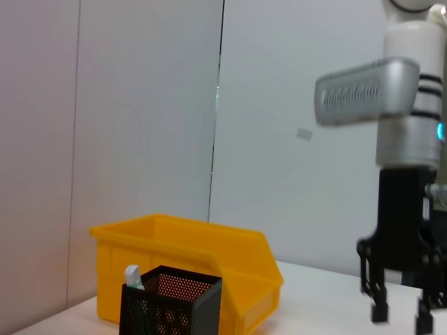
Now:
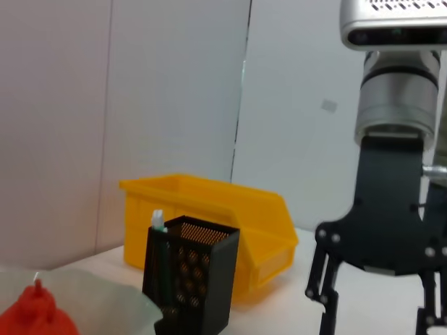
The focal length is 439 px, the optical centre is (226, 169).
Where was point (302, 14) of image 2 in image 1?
[272, 45]
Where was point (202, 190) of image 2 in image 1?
[180, 231]
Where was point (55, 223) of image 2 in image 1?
[20, 280]
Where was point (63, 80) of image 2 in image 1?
[25, 125]
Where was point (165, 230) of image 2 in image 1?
[141, 287]
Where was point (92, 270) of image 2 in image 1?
[63, 329]
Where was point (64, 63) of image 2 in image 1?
[26, 107]
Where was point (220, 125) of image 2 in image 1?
[195, 159]
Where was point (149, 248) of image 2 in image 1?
[123, 308]
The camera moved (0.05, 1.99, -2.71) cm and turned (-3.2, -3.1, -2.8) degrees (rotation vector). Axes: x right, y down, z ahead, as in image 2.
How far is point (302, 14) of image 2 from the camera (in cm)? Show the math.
Same point in image 1: (272, 45)
Lens distortion: small
Without the rotation = (272, 45) rotated by (3.2, 3.1, 2.8) degrees = (304, 20)
Shift in y = 20 - 14 = 6 px, too small to triangulate
Depth by eye ~ 90.0 cm
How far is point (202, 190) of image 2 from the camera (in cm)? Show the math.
Same point in image 1: (180, 231)
Lens distortion: small
Without the rotation = (180, 231) rotated by (3.2, 3.1, 2.8) degrees = (202, 204)
Shift in y = 204 - 190 = 14 px
Pixels from centre = 204 - 169 = 35 px
Depth = (focal length * move down - pixels from centre * move ahead) / shift = (439 * 1.99 - 35 * (-2.71)) / 14 = (873.61 - (-94.85)) / 14 = 968.46 / 14 = 69.2 cm
